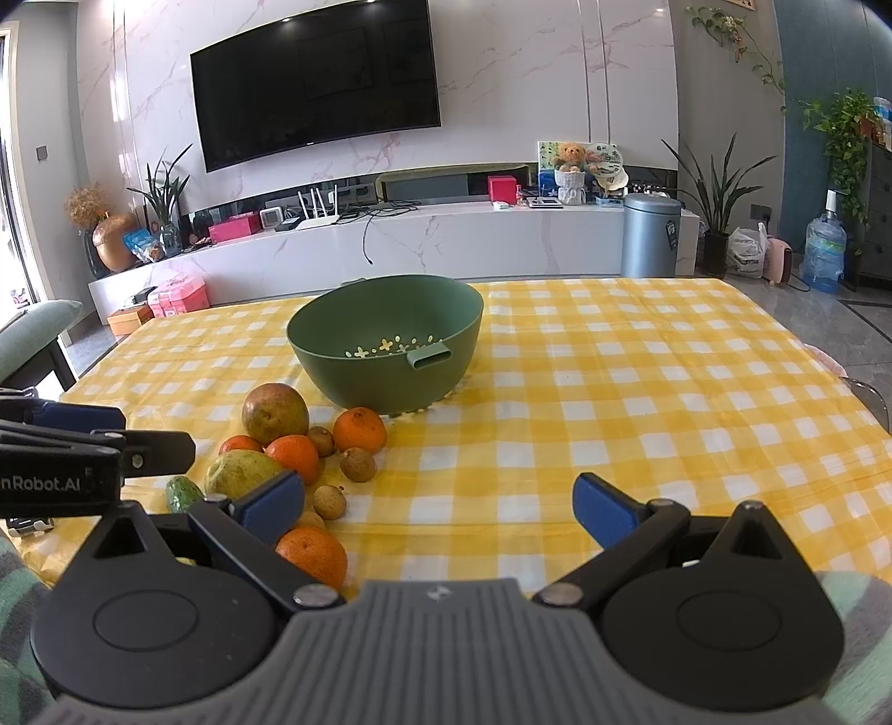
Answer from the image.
With sorted(objs, key=lambda o: o.x), would the cucumber appear before or after a detection at the image's centre column?
before

Pushed sideways the short way to the frame's border, which border does the cucumber hit, left or right?
left

